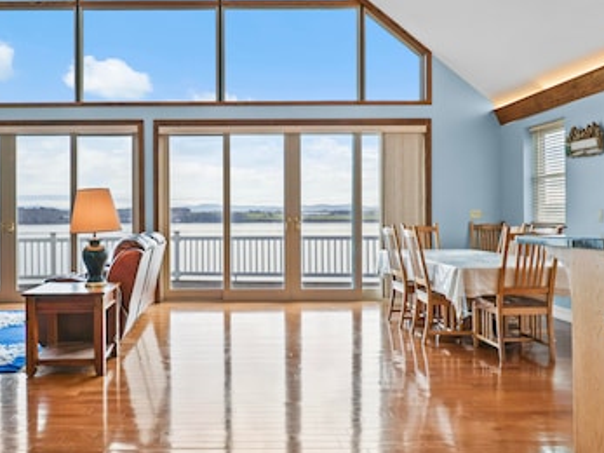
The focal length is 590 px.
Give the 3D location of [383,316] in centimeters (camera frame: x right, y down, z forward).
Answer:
(84, 95, 639)

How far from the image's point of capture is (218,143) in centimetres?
735

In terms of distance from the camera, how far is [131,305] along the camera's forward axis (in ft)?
15.9

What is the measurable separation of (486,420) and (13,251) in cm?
599

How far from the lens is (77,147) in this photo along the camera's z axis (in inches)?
281

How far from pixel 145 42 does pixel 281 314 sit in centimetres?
373

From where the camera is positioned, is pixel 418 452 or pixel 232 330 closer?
pixel 418 452

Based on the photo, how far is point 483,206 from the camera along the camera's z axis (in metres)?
7.70

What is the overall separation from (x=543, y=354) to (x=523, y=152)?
3.10 metres

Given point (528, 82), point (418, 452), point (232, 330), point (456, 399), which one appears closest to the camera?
point (418, 452)

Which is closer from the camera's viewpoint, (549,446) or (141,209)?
(549,446)

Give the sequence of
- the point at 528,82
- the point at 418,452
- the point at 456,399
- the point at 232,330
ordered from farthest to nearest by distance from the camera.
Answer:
the point at 528,82, the point at 232,330, the point at 456,399, the point at 418,452

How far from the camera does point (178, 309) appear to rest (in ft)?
22.1

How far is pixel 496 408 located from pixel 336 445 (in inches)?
43.5

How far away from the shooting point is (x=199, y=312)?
6483 mm

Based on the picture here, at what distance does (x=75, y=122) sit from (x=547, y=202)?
220 inches

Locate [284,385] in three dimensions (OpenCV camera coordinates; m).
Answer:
(-0.12, 1.01, 3.77)

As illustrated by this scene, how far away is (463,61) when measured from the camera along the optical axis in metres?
7.13

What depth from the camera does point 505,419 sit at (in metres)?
3.29

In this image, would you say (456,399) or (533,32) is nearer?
(456,399)

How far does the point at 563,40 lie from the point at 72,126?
539 centimetres

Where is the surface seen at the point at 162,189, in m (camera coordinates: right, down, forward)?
(-1.76, -0.47, 7.23)

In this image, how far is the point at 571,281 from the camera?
1.76 m
